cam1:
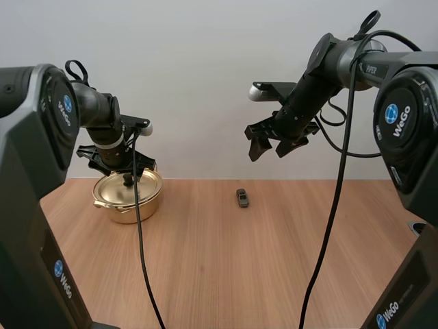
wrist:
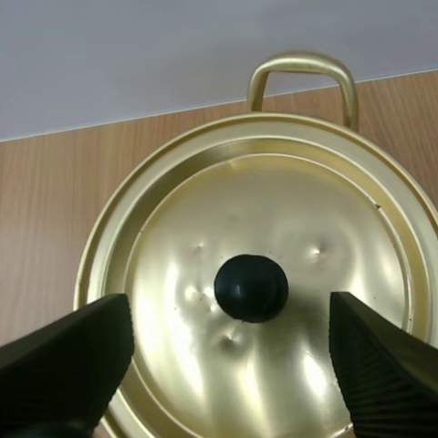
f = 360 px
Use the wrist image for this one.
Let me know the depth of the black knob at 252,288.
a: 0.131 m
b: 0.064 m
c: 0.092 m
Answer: a
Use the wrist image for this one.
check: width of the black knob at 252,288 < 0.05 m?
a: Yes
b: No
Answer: a
